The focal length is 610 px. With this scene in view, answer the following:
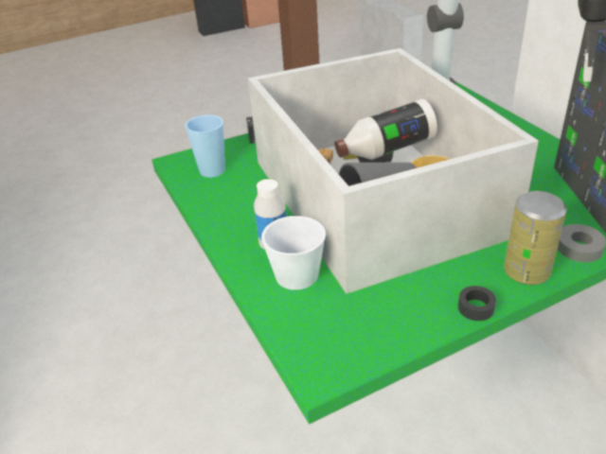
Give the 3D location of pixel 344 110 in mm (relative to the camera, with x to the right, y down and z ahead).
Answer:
(79, -222, 1150)

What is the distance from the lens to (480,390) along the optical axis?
1.664 metres

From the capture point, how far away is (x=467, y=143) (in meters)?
0.983

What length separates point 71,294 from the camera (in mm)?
2097

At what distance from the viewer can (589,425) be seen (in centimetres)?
155.0

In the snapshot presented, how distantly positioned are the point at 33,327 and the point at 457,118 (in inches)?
61.82

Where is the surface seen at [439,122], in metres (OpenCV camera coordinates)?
(0.239, -0.183, 1.048)

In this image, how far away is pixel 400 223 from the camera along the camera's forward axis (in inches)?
32.29

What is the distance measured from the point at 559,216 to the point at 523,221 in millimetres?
46

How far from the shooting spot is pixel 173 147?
9.450 ft

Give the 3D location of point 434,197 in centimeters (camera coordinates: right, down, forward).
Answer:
(17.9, -4.1, 81.6)

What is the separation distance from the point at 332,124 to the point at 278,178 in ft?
0.620

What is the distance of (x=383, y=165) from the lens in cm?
86.4

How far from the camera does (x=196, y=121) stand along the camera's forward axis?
43.77 inches

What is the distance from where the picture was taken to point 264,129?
104.4cm

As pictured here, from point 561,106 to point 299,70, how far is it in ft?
2.395

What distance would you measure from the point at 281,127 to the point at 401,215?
251 mm
